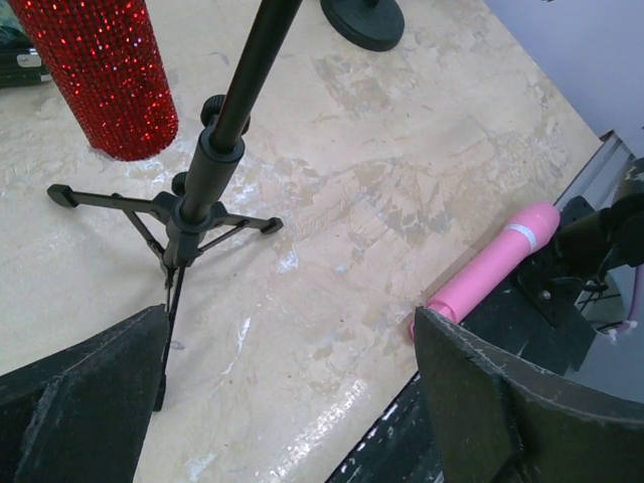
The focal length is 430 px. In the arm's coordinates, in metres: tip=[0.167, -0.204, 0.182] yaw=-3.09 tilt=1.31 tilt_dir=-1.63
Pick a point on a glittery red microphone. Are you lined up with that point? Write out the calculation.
Glittery red microphone: at (92, 34)
Going straight down, the gripper lands at: (203, 383)
Gap right in the picture ≈ -0.076 m
Gap up in the picture ≈ 0.072 m
Picture right, in the arm's axes = (cos(yaw), sin(yaw)) = (cos(-3.09), sin(-3.09)) = (-0.999, -0.052)
Picture up, in the arm's axes = (-sin(yaw), cos(yaw)) = (0.052, -0.999)
Move = gap right * picture right + gap up * picture up = -0.076 * (-0.999, -0.052) + 0.072 * (0.052, -0.999) = (0.080, -0.068) m
Goal = tip + move = (0.167, -0.204) + (0.080, -0.068) = (0.247, -0.272) m
Distance to move = sqrt(0.080^2 + (-0.068)^2) = 0.105 m
Lined up (within 0.02 m)? 0.105 >= 0.02, so no
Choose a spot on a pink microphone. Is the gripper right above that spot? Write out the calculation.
Pink microphone: at (530, 228)
Going straight down, the gripper lands at: (203, 383)
Gap right in the picture ≈ 0.305 m
Gap up in the picture ≈ 0.161 m
Picture right, in the arm's axes = (cos(yaw), sin(yaw)) = (cos(-3.09), sin(-3.09)) = (-0.999, -0.052)
Picture up, in the arm's axes = (-sin(yaw), cos(yaw)) = (0.052, -0.999)
Move = gap right * picture right + gap up * picture up = 0.305 * (-0.999, -0.052) + 0.161 * (0.052, -0.999) = (-0.296, -0.177) m
Goal = tip + move = (0.167, -0.204) + (-0.296, -0.177) = (-0.129, -0.381) m
Distance to move = sqrt((-0.296)^2 + (-0.177)^2) = 0.345 m
Lined up (within 0.02 m)? 0.345 >= 0.02, so no
